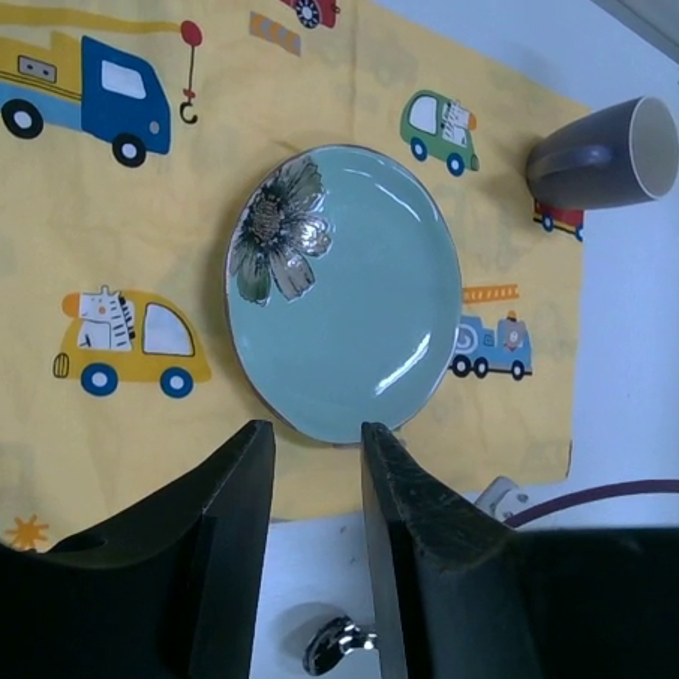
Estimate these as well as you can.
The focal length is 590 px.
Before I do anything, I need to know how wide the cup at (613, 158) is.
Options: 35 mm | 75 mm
75 mm
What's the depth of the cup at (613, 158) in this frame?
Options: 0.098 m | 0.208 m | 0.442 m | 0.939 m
0.442 m
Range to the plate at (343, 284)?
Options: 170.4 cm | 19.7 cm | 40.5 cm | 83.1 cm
40.5 cm
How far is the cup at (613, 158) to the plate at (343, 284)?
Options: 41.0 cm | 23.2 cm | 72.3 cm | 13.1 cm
23.2 cm
